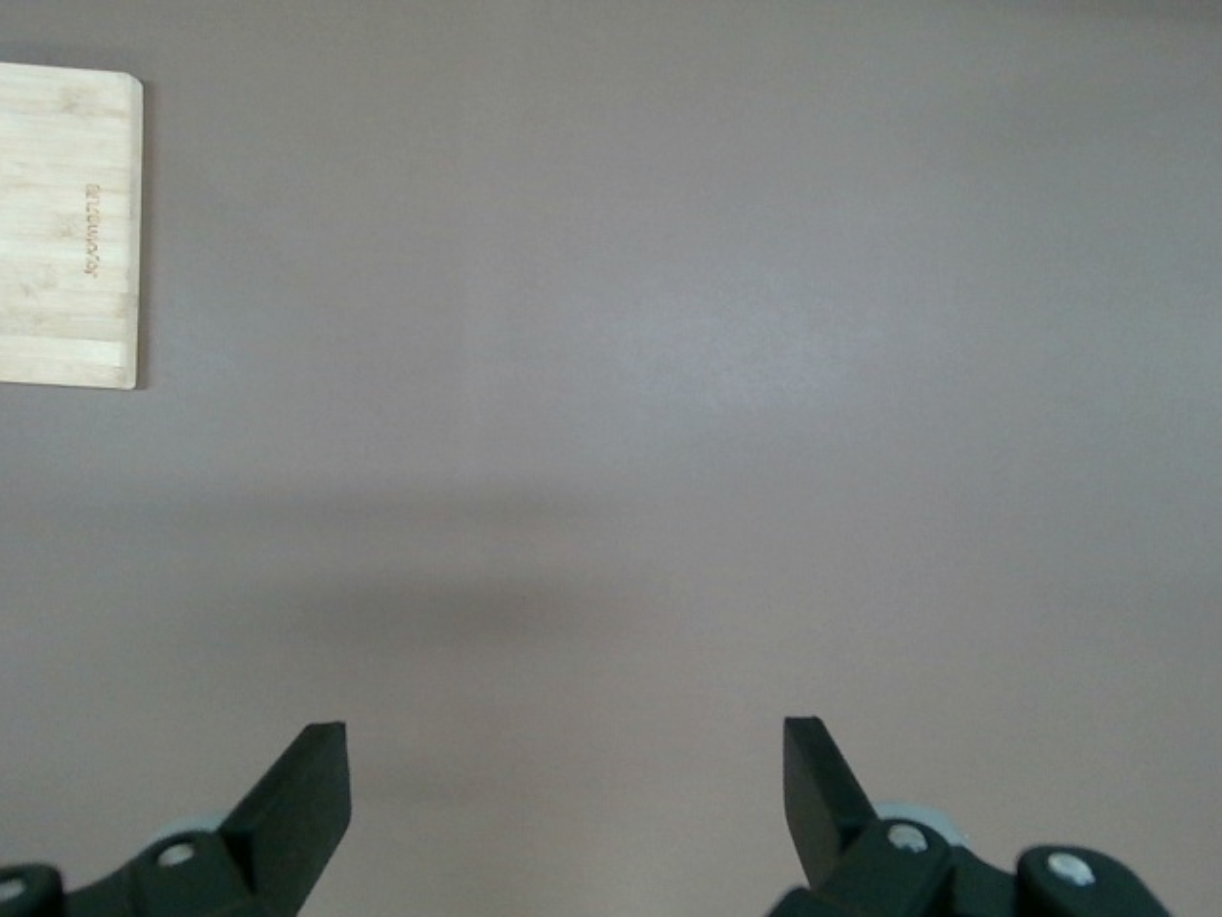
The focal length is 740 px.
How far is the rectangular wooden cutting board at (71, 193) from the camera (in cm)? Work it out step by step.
Physical size ≈ 24.0 cm
Edge pixels: (71, 69), (71, 384)
Apparent size = 384 − 69 = 315 px
Depth = focal length × physical size / apparent size = 740 × 24.0 / 315 = 56.4 cm
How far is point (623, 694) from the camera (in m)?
0.610
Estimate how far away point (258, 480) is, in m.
0.595
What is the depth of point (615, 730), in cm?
61.2
